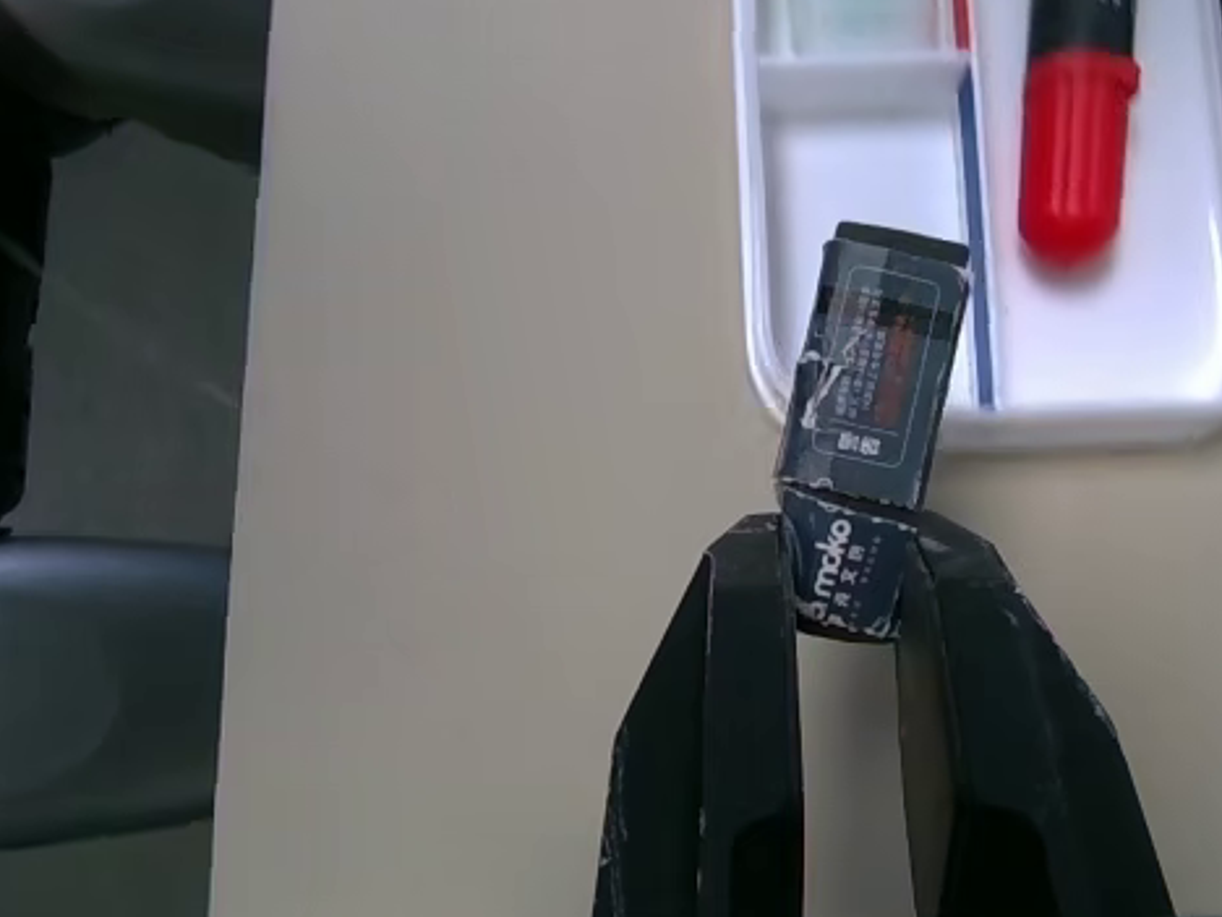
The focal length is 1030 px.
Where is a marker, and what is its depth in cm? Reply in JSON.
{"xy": [1079, 61], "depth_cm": 16.6}
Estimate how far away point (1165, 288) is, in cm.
16.9
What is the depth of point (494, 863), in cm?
15.7
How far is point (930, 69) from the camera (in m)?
0.17
